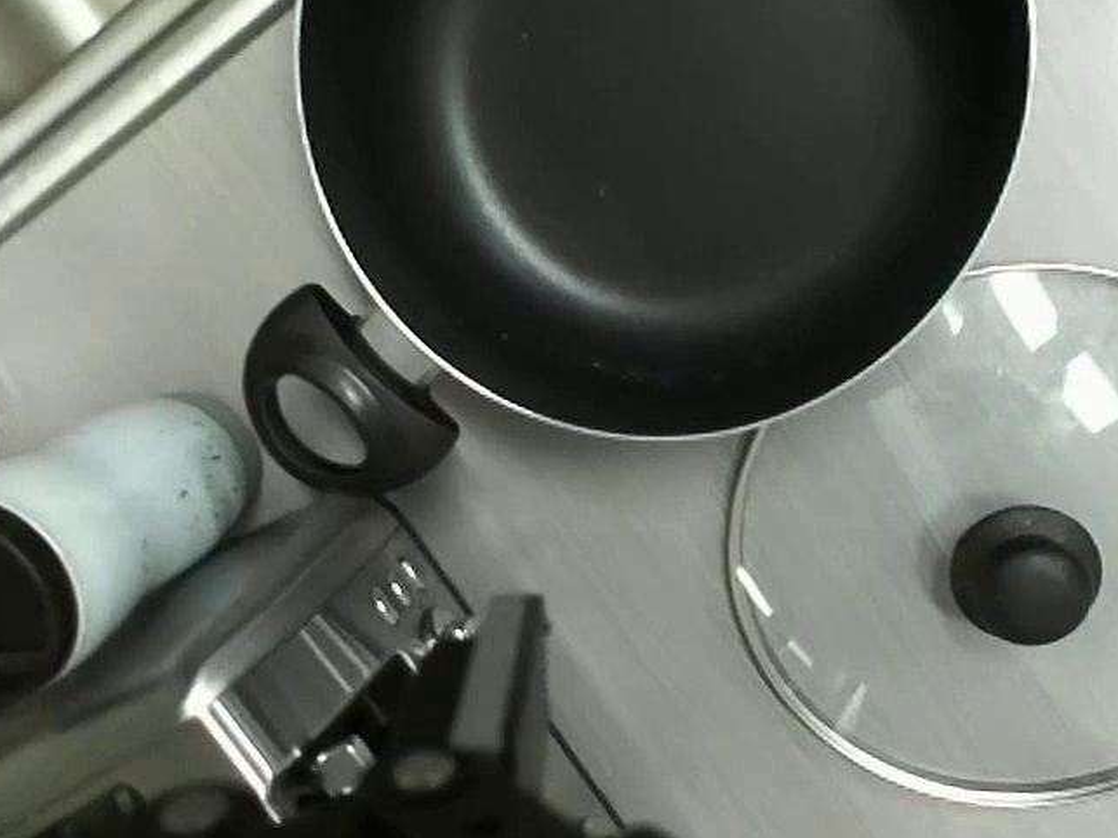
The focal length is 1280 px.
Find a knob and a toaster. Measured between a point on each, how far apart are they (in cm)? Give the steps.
Knob: pixel (1024, 574), depth ≈ 51.8 cm
Toaster: pixel (232, 651), depth ≈ 48.1 cm
Difference across the image ≈ 31.1 cm
Depth difference = 51.8 - 48.1 = 3.7 cm
Distance = √(difference across the image² + depth difference²) = √(31.1² + 3.7²) = 31.3 cm
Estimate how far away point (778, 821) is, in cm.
62.8
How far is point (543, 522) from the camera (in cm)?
60.0
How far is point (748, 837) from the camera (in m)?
0.633
